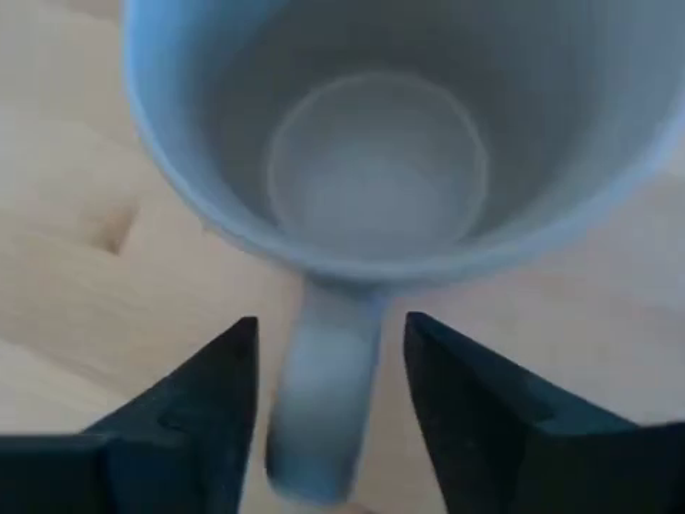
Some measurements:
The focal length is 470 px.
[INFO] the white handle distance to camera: 0.083 m.
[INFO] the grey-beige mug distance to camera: 0.158 m.
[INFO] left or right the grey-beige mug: Right.
